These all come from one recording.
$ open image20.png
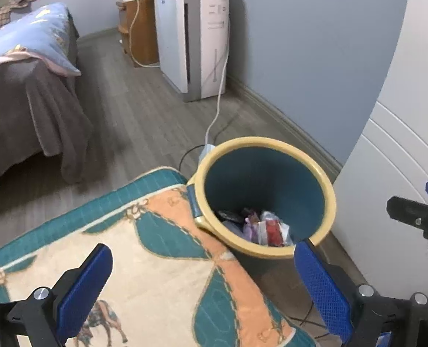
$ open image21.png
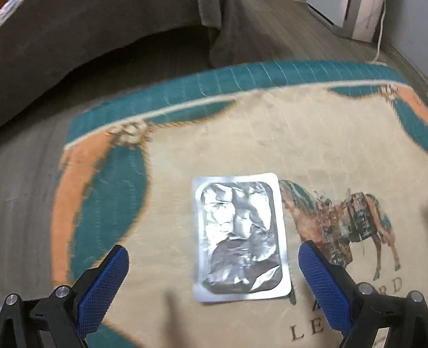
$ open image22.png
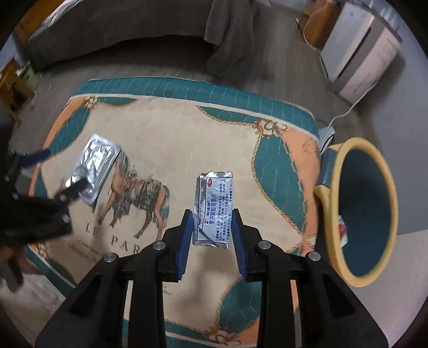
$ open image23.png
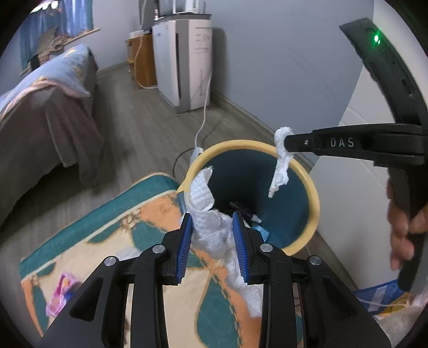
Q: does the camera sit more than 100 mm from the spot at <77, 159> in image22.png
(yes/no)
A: Yes
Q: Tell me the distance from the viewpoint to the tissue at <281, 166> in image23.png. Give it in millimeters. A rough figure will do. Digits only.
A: 174
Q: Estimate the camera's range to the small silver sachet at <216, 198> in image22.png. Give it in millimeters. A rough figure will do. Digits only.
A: 121
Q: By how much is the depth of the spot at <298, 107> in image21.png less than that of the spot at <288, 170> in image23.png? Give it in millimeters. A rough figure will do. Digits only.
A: 152
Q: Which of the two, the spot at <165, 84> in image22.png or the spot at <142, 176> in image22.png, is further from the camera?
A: spot at <165, 84> in image22.png
